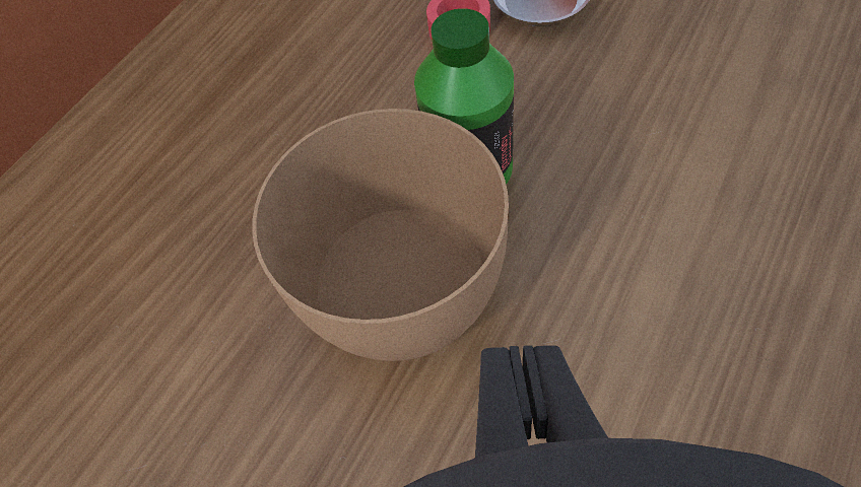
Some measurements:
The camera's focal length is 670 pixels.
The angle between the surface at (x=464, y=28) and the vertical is 90 degrees.
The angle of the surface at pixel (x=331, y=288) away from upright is 90 degrees.
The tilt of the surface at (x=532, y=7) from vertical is 90 degrees.
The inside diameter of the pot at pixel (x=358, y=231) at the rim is 12.4 cm.
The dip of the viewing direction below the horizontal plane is 58 degrees.
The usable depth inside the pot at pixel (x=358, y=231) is 7.7 cm.
